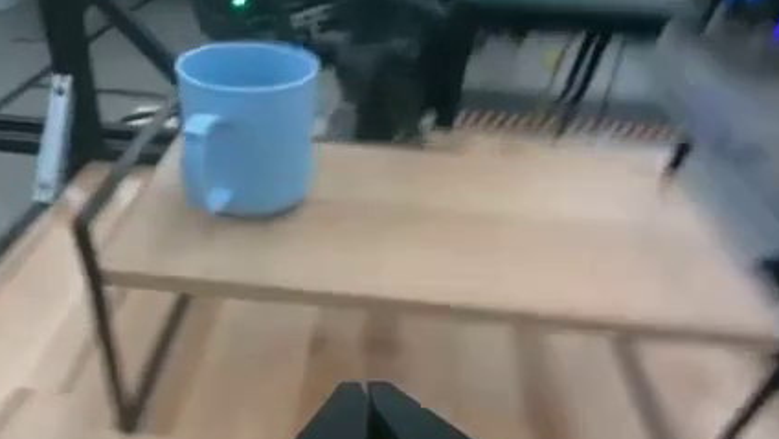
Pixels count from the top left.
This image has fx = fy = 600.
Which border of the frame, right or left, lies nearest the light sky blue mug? left
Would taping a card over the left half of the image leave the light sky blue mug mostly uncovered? no
